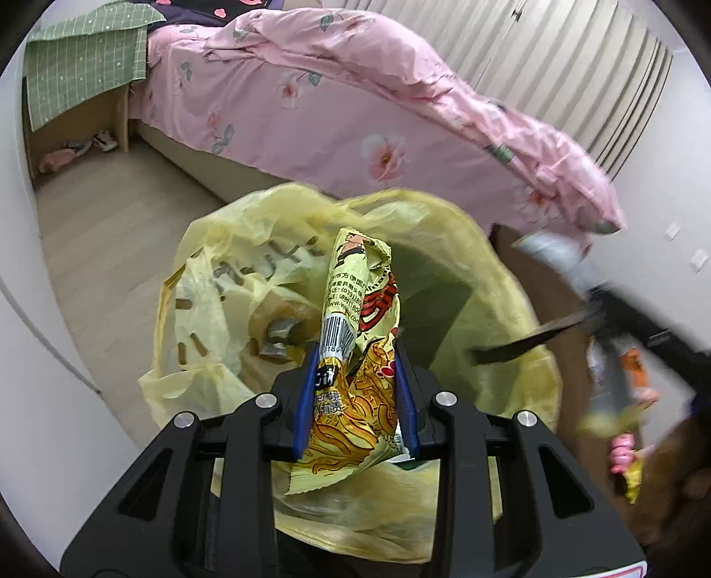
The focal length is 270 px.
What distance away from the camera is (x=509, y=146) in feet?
1.324

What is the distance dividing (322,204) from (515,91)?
7.492ft

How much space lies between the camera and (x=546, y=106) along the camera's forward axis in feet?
4.445

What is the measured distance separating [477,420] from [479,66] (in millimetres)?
2419

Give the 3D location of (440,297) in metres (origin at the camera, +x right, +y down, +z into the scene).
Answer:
(0.083, 0.013, 0.249)

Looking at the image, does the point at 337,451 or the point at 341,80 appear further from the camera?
the point at 341,80

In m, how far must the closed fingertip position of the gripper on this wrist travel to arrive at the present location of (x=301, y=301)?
0.046

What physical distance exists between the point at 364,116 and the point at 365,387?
1.814 ft

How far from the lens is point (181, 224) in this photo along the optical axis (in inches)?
30.53

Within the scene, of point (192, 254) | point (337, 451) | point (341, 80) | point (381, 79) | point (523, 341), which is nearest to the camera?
point (337, 451)

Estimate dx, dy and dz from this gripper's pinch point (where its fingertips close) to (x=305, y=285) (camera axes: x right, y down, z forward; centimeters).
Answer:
(-3.0, -3.4, 4.3)

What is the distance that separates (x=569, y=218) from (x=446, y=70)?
17.68 inches

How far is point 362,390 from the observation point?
0.332 ft

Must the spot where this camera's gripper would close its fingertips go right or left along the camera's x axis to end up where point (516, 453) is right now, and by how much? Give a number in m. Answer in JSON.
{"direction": "right", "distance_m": 0.046}

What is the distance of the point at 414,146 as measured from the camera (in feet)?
1.585

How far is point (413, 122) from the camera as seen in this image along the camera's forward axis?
45.7cm

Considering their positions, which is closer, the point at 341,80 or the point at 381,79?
the point at 381,79

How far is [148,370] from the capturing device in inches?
19.28

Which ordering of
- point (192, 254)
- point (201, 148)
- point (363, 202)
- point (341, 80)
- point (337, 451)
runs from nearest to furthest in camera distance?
1. point (337, 451)
2. point (192, 254)
3. point (363, 202)
4. point (341, 80)
5. point (201, 148)

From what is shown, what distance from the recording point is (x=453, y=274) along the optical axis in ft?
0.763

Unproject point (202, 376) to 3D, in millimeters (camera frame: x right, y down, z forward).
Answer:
(-62, 39, 97)

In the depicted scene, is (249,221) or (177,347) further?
(249,221)

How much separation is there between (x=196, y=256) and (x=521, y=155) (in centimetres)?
53.3

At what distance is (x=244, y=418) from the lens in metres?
0.067

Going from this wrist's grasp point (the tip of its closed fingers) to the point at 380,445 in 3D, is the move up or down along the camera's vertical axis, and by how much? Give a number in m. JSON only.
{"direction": "down", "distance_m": 0.026}

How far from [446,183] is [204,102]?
2.602 feet

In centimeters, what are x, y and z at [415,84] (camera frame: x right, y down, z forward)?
(10.7, -33.9, 36.6)
